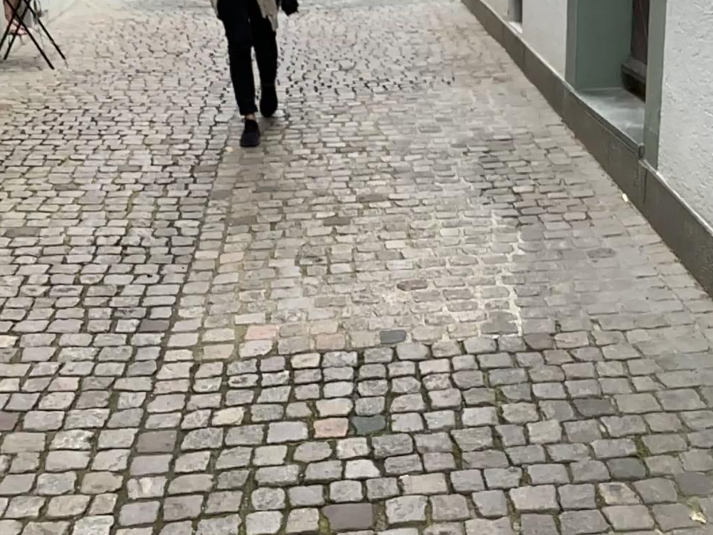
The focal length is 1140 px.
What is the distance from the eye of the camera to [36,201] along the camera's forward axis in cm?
480

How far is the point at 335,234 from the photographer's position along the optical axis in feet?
14.4

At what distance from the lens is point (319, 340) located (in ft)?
11.2

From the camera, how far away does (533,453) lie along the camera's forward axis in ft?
8.86

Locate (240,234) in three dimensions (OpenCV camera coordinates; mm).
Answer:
(-449, -129, 4411)

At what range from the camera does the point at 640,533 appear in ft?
7.73

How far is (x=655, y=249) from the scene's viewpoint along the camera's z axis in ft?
13.1

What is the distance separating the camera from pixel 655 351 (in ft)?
10.5

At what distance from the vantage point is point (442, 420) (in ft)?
9.45

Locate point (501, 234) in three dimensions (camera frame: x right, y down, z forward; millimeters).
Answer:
(548, -127, 4273)

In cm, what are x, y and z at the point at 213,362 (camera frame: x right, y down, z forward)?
(-41, 27, 331)

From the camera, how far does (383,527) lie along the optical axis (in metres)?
2.44
